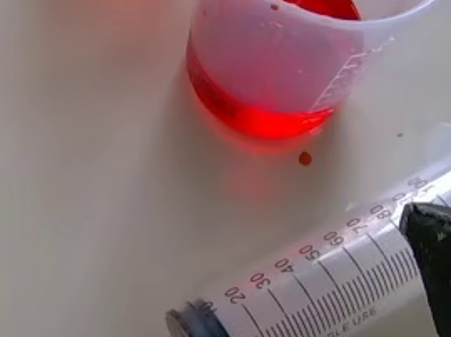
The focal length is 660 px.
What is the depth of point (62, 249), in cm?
24.7
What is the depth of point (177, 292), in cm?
24.2
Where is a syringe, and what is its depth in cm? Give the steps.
Position in the image: (306, 297)
Opposite edges: (301, 239), (361, 329)
Size in pixels = sqrt((361 - 301)^2 + (329 - 239)^2) = 108 px
Real size: about 3.5 cm
Depth = focal length * real size / size in pixels = 660 * 3.5 / 108 = 21.4 cm
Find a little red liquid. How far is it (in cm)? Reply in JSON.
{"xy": [283, 64], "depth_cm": 21.9}
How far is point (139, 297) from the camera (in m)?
0.241
